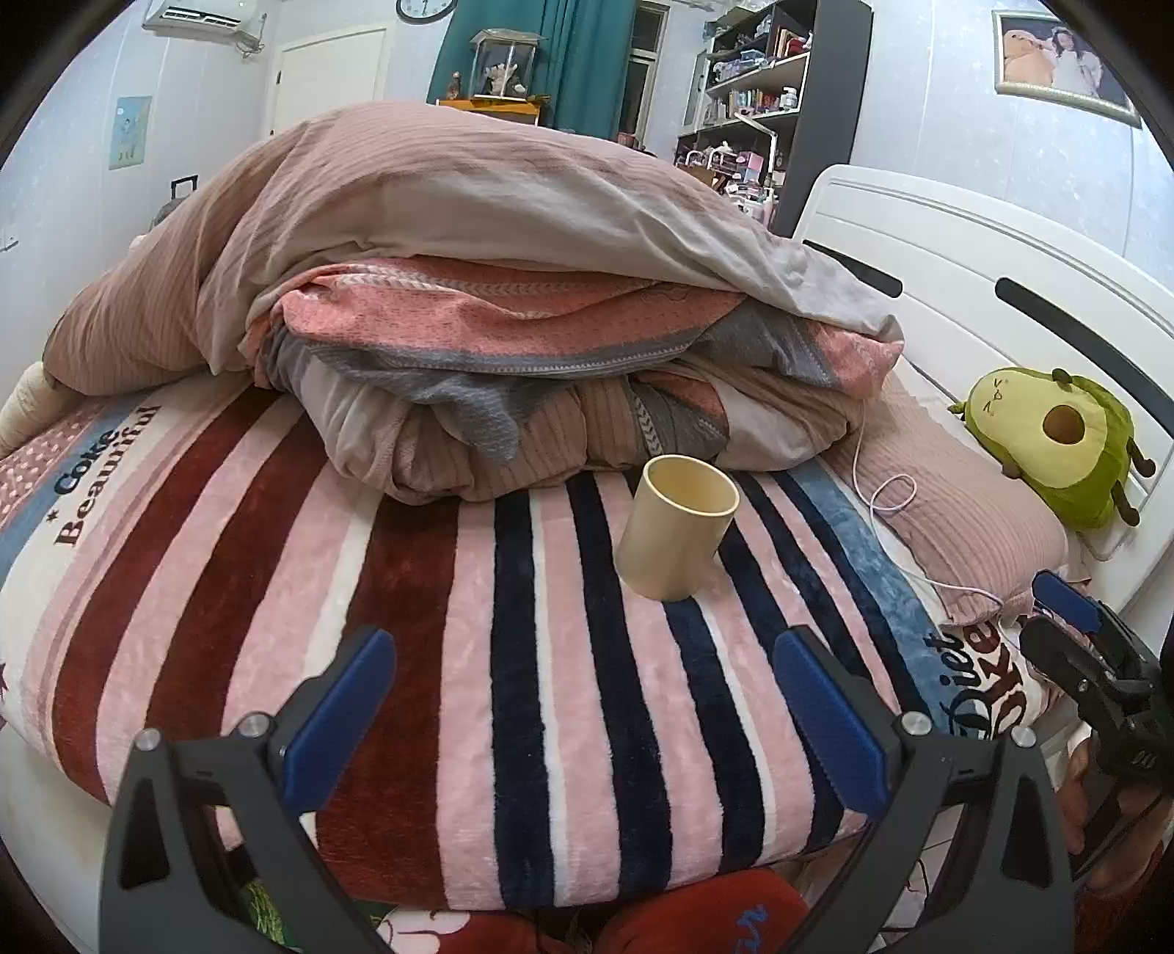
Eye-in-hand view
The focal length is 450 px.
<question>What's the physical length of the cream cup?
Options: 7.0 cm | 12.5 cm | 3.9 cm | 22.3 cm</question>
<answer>12.5 cm</answer>
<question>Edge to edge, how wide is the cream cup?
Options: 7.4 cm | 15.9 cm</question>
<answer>7.4 cm</answer>
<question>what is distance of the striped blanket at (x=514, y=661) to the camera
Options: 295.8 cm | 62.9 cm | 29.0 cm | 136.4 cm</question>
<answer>29.0 cm</answer>
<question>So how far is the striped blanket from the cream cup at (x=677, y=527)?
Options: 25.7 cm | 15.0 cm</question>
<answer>15.0 cm</answer>
